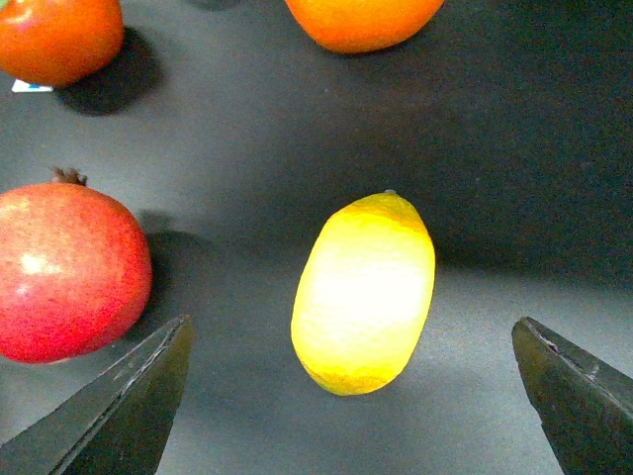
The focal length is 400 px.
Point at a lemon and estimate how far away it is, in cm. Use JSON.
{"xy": [364, 293], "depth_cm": 13.4}
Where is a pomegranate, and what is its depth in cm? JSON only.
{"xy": [64, 272], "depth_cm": 14.7}
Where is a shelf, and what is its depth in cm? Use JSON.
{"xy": [227, 129], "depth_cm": 24.0}
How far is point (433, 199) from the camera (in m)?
0.200
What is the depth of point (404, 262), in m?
0.137
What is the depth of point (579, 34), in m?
0.213
